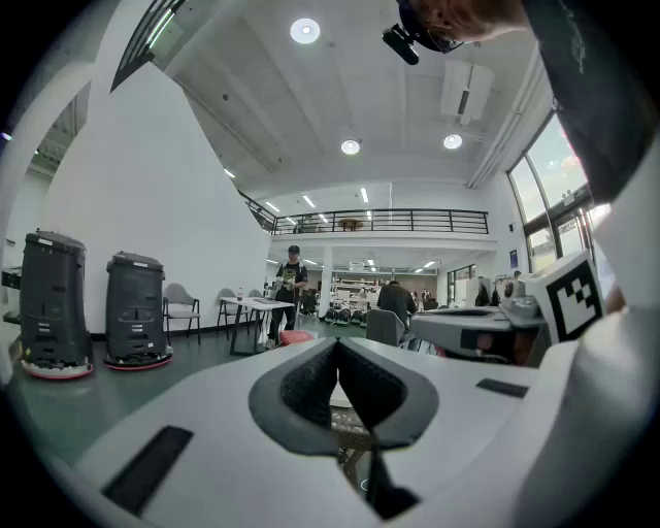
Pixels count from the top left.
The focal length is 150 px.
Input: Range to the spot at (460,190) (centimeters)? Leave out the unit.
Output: 423.7
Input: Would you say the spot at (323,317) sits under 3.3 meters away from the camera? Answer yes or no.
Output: No.
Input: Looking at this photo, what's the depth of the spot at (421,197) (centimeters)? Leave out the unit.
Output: 477.8
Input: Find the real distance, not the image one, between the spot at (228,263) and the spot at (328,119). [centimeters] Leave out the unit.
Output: 495.4
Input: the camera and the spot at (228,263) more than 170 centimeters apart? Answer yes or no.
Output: Yes.
